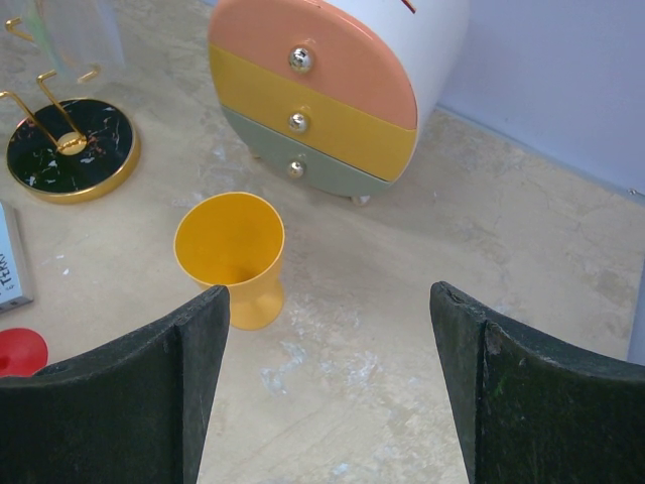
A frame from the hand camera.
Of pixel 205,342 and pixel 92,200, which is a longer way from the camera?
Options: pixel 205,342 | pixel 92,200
pixel 92,200
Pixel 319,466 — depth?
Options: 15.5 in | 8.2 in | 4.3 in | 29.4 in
15.5 in
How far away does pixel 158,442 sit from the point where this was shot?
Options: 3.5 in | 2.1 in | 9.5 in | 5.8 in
3.5 in
